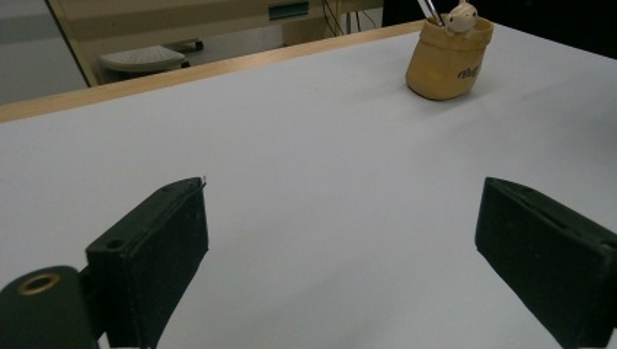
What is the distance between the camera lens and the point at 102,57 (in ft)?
5.613

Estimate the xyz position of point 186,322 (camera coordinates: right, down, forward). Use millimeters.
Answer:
(-69, 83, 177)

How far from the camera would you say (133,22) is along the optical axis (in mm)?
1234

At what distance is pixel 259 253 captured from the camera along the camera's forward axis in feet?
0.697

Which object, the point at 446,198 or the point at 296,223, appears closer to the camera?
the point at 296,223

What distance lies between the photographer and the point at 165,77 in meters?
0.454

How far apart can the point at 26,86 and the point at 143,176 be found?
126.1cm

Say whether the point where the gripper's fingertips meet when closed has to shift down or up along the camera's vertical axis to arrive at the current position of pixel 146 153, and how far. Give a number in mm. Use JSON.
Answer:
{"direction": "up", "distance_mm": 27}

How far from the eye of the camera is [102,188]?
0.257 m

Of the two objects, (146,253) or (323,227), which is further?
(323,227)

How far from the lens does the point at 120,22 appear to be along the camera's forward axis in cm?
120.9

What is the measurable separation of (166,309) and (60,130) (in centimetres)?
33.8

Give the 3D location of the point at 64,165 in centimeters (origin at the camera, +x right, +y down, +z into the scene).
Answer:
(-21.7, -0.8, 27.8)

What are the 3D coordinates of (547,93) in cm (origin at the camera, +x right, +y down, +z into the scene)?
(29.7, -10.1, 38.9)

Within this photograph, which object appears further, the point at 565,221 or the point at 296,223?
the point at 296,223

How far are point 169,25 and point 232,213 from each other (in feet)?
4.476

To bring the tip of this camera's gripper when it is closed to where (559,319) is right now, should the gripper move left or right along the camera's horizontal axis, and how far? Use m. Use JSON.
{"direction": "right", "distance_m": 0.046}

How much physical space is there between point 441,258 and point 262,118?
222 millimetres

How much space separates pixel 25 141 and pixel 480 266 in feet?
1.341

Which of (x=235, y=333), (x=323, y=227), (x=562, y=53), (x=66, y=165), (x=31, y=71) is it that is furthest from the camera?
(x=31, y=71)

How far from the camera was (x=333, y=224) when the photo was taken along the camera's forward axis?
232 mm

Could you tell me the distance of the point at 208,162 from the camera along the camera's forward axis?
0.932 feet

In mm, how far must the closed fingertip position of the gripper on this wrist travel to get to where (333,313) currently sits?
101

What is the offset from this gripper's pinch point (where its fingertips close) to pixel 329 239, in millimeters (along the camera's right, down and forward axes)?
(5, 38, 108)

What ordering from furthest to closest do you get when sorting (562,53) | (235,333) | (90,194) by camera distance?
(562,53), (90,194), (235,333)

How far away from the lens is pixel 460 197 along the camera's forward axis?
254mm

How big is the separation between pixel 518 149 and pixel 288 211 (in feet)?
0.766
